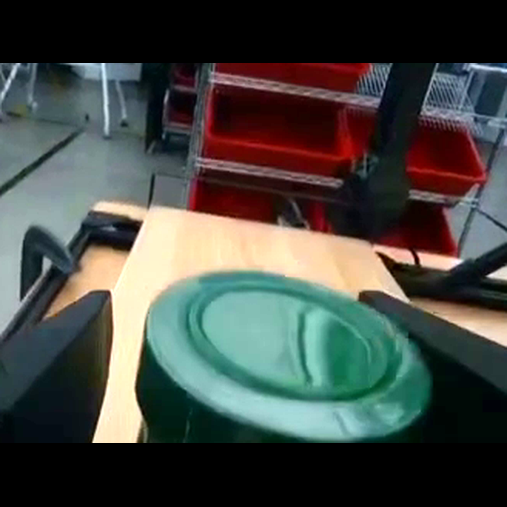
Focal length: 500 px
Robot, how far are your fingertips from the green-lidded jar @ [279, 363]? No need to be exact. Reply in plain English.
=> About 4 cm from the green-lidded jar @ [279, 363].
